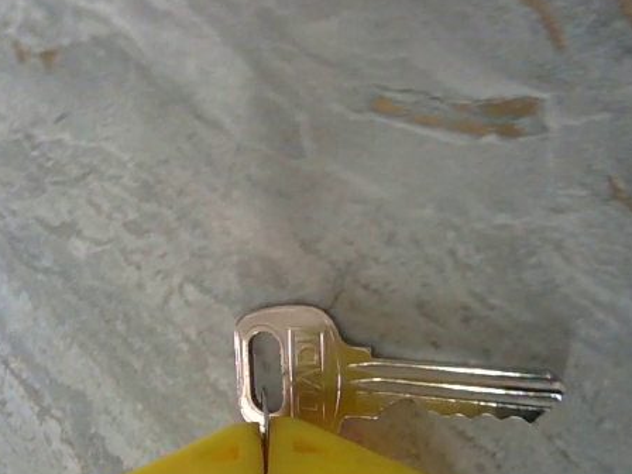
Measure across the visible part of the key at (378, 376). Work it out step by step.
True span ~ 5.4 cm
Edge pixels: (235, 358), (560, 399)
Apparent span = sqrt((560 - 235)**2 + (399 - 358)**2) = 328 px
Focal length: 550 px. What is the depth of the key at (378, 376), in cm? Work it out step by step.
Depth = focal length * true span / apparent span = 550 * 5.4 / 328 = 9.1 cm
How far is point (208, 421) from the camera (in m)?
0.112
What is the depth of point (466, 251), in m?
0.081
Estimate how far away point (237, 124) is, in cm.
9.3
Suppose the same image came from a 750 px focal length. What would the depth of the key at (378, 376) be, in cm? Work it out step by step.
Depth = focal length * true span / apparent span = 750 * 5.4 / 328 = 12.3 cm
